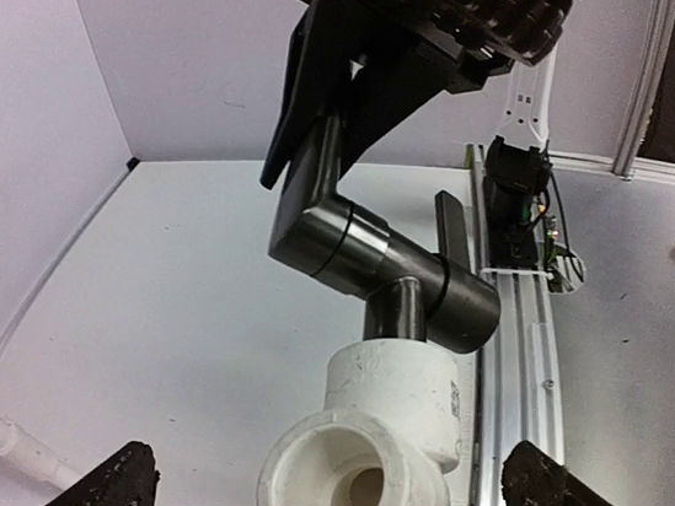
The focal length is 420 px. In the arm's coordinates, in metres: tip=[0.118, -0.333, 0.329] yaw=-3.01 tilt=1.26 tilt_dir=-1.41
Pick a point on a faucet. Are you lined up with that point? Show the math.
Faucet: pixel (381, 263)
Where the gripper would land, going straight down: (335, 467)
Gap right in the image ≈ 0.014 m
Gap up in the image ≈ 0.055 m
Image right, in the arm's axes = (cos(yaw), sin(yaw)) = (cos(-3.01), sin(-3.01)) = (-0.991, -0.131)
Image up, in the arm's axes = (-sin(yaw), cos(yaw)) = (0.131, -0.991)
Move = gap right × image right + gap up × image up = 0.014 × (-0.991, -0.131) + 0.055 × (0.131, -0.991) = (-0.007, -0.056) m
New position = tip + move = (0.118, -0.333) + (-0.007, -0.056) = (0.111, -0.389) m
Length of the move = √((-0.007)² + (-0.056)²) = 0.056 m
Lined up (within 0.02 m)? 0.056 ≥ 0.02, so no
